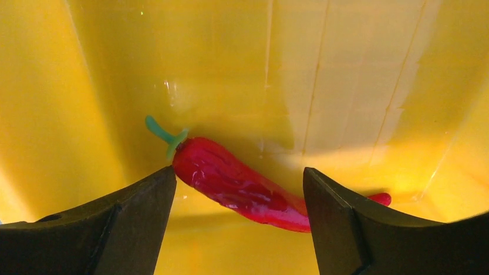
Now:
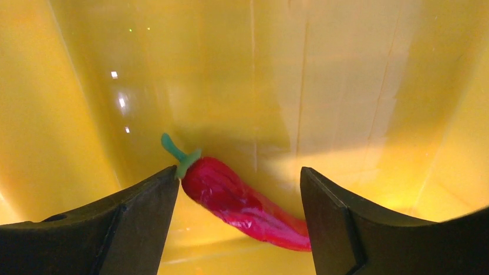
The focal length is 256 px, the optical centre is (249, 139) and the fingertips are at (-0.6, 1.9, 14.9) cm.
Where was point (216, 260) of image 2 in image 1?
[215, 232]
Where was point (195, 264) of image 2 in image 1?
[193, 235]
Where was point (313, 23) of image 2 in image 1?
out of view
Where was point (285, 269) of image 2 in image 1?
[287, 247]
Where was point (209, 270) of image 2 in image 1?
[207, 241]
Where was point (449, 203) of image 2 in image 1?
[466, 183]
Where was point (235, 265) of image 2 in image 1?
[234, 239]
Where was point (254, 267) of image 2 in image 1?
[254, 242]
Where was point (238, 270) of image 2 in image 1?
[237, 244]
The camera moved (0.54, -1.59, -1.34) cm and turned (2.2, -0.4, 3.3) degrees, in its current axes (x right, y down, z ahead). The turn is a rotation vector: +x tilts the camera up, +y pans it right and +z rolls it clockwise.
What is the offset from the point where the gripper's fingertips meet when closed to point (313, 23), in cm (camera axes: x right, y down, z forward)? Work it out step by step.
Same point in image 1: out of view, so can't triangulate
Depth by eye ≈ 12.4 cm
Right of the camera = (x − centre x) × depth / focal length = (313 − 249) × 12.4 / 256 = 3.1 cm
Down from the camera = (y − centre y) × depth / focal length = (23 − 139) × 12.4 / 256 = -5.6 cm
Offset = (right, down, depth) − fingertips = (3.1, -5.6, 12.4) − (-0.6, 1.9, 14.9) = (3.7, -7.5, -2.5) cm
Is that point where the fingertips would close? no
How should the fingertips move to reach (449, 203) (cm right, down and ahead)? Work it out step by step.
Same point in image 1: (466, 183)
Lens distortion: small
Corrected for the turn = (466, 183) rotated by (-2.2, 0.4, -3.3) degrees = (473, 181)
Parallax in x = 473 − 449 = 24 px
Pixels from centre = 473 − 249 = 224 px
Depth = (focal length × move right − pixels from centre × move ahead) / parallax = (256 × 0.54 − 224 × (-1.34)) / 24 = (138.24 − (-300.16)) / 24 = 438.4 / 24 = 18.3 cm
Right of the camera ≈ 14.6 cm
Down from the camera ≈ 4.6 cm
Offset = (right, down, depth) − fingertips = (14.6, 4.6, 18.3) − (-0.6, 1.9, 14.9) = (15.2, 2.7, 3.4) cm
Is that point where the fingertips would close? no
